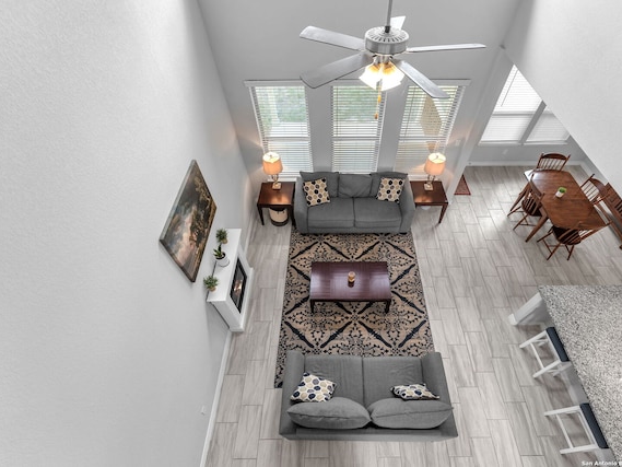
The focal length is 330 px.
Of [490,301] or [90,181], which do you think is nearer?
[90,181]

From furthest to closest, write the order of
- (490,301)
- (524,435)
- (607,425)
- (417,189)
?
(417,189)
(490,301)
(524,435)
(607,425)

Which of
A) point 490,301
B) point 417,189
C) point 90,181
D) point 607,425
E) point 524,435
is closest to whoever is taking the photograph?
point 90,181

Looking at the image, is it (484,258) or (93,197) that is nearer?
(93,197)

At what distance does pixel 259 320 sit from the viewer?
15.6 feet

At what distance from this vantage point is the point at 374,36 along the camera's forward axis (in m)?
1.86

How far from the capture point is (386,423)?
311cm

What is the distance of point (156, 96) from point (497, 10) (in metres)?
3.85

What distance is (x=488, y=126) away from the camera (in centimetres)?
632

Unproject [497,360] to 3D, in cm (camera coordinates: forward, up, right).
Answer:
(424, -165, 244)

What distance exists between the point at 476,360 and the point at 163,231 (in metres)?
4.03

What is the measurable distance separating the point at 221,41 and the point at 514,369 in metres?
5.55

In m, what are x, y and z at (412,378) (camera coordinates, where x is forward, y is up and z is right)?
(3.78, -1.67, 1.18)

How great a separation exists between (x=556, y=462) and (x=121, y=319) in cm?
454

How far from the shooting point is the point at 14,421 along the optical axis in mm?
1553

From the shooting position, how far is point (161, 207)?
2.88 metres

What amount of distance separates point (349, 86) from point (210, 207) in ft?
8.56

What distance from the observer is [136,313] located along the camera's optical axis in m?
2.46

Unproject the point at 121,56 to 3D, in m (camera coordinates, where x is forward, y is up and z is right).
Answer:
(2.41, 1.25, -1.33)

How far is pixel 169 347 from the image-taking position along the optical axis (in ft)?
9.66

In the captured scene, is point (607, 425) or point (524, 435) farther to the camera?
point (524, 435)

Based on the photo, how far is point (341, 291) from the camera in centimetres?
456

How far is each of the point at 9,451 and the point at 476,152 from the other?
24.5 feet
